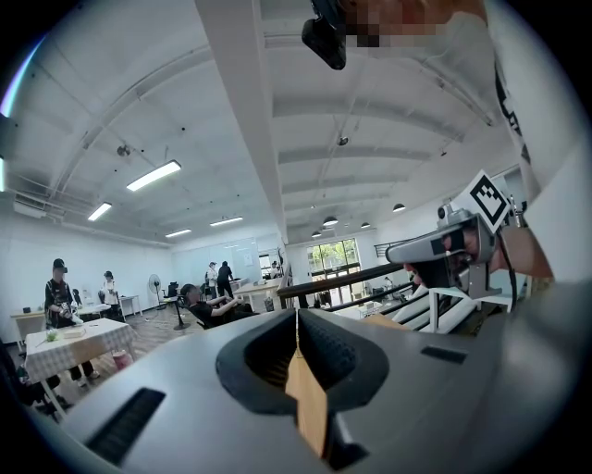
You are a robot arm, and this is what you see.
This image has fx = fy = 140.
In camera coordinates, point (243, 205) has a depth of 5.55 m.
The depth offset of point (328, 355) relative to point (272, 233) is -5.91 m.
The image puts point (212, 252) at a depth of 5.50 m.
